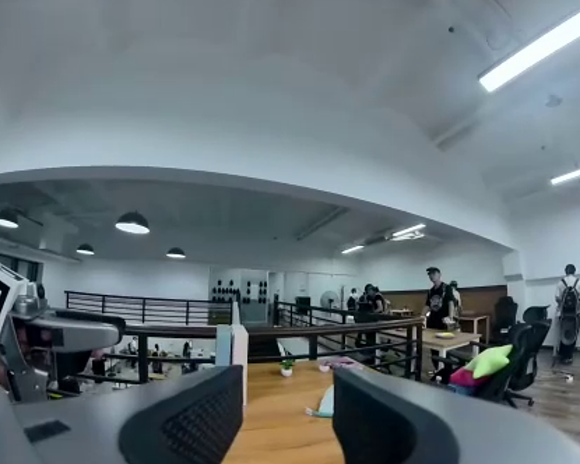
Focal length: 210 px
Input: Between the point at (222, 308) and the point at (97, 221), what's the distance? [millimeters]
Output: Roughly 4675 millimeters
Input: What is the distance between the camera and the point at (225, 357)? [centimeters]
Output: Roughly 72.7 centimeters
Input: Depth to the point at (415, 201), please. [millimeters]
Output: Roughly 2230 millimeters
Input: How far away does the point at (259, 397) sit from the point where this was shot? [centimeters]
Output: Roughly 76.3 centimeters
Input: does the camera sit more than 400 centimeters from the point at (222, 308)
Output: Yes
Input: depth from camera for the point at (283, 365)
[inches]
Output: Roughly 41.9 inches
